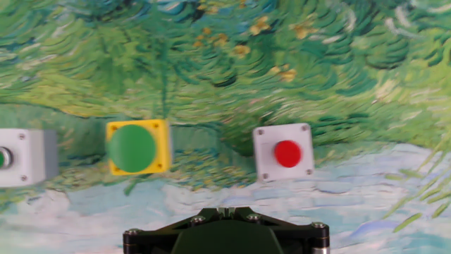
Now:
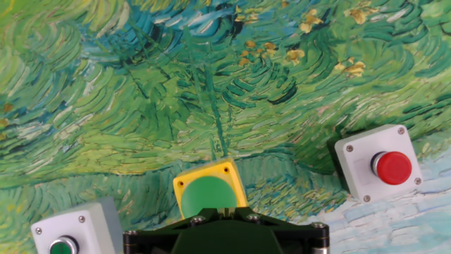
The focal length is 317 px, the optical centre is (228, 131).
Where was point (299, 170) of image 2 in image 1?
[223, 147]
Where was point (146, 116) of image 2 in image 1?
[101, 68]
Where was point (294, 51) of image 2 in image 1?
[242, 46]
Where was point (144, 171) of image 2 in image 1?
[89, 116]
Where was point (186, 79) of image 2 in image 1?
[145, 45]
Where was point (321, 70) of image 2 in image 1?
[260, 68]
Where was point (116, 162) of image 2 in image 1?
[66, 101]
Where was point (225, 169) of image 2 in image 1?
[156, 125]
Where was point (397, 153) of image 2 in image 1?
[292, 141]
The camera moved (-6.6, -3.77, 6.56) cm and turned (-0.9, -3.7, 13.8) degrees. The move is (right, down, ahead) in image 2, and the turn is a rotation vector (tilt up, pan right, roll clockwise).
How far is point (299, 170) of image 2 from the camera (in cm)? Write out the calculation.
Same point in image 1: (223, 147)
Lens distortion: small
Without the rotation = (223, 147) rotated by (0.9, 3.7, -13.8) degrees = (247, 140)
Parallax in x = 247 - 299 = -52 px
Pixels from centre = 247 - 228 = 19 px
Depth = (focal length * move right - pixels from centre * move ahead) / parallax = (317 * (-6.6) - 19 * 6.56) / (-52) = (-2092.2 - 124.64) / (-52) = -2216.84 / (-52) = 42.6 cm
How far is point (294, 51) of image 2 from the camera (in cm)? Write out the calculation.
Same point in image 1: (242, 46)
Lens distortion: small
Without the rotation = (242, 46) rotated by (0.9, 3.7, -13.8) degrees = (241, 37)
Parallax in x = 241 - 294 = -53 px
Pixels from centre = 241 - 228 = 13 px
Depth = (focal length * move right - pixels from centre * move ahead) / parallax = (317 * (-6.6) - 13 * 6.56) / (-53) = (-2092.2 - 85.28) / (-53) = -2177.48 / (-53) = 41.1 cm
